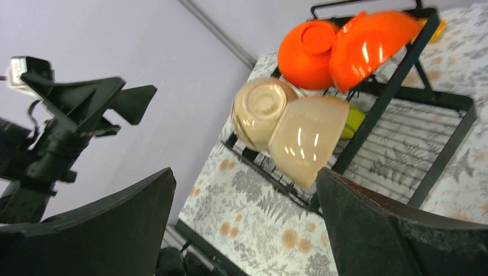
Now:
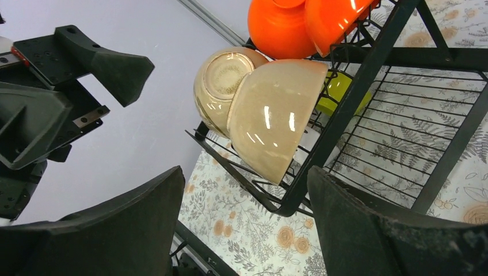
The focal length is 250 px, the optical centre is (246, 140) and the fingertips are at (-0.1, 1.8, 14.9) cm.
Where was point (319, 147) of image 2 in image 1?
[340, 163]
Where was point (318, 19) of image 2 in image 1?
[341, 66]
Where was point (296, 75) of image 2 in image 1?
[327, 111]
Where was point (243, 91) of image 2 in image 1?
[285, 118]
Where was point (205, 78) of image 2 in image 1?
[245, 101]
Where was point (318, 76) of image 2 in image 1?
[344, 113]
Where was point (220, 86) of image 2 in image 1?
[257, 108]
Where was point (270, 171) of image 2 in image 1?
[302, 179]
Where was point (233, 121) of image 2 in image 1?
[276, 139]
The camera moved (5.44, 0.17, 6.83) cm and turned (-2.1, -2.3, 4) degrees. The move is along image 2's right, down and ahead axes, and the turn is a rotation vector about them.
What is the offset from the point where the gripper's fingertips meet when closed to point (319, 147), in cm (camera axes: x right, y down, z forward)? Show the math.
Match in image 1: (340, 163)
Lens distortion: small
Without the rotation = (340, 163) rotated by (2.1, 2.3, -4) degrees = (352, 147)
Shift in x = 352 - 319 = 33 px
Pixels from centre = 352 - 246 = 106 px
Depth = (focal length × move right - pixels from centre × move ahead) / shift = (250 × 5.44 - 106 × 6.83) / 33 = (1360 - 723.98) / 33 = 636.02 / 33 = 19.3 cm
Right of the camera = (x - centre x) × depth / focal length = (319 - 246) × 19.3 / 250 = 5.6 cm
Down from the camera = (y - centre y) × depth / focal length = (147 - 140) × 19.3 / 250 = 0.5 cm
From the fingertips = (right, down, depth) - fingertips = (5.6, 0.5, 19.3) - (-0.1, 1.8, 14.9) = (5.7, -1.3, 4.4) cm
Between the fingers? no
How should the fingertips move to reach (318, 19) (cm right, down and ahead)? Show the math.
Match in image 1: (341, 66)
Lens distortion: small
Without the rotation = (341, 66) rotated by (2.1, 2.3, -4) degrees = (348, 48)
Shift in x = 348 - 318 = 30 px
Pixels from centre = 348 - 246 = 102 px
Depth = (focal length × move right - pixels from centre × move ahead) / shift = (250 × 5.44 - 102 × 6.83) / 30 = (1360 - 696.66) / 30 = 663.34 / 30 = 22.1 cm
Right of the camera ≈ 6.4 cm
Down from the camera ≈ -10.9 cm
From the fingertips = (right, down, depth) - fingertips = (6.4, -10.9, 22.1) - (-0.1, 1.8, 14.9) = (6.5, -12.7, 7.2) cm
Between the fingers? no
